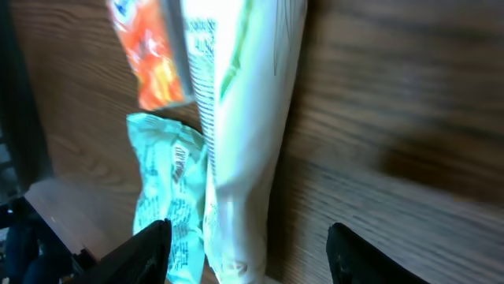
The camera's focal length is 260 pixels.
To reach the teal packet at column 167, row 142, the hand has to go left.
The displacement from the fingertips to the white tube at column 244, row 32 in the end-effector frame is 0.2 cm to the left, 6.9 cm up and 2.1 cm forward.
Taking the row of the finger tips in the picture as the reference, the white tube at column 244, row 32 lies above it.
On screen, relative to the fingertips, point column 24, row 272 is lower.
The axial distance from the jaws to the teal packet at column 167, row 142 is 8.5 cm.
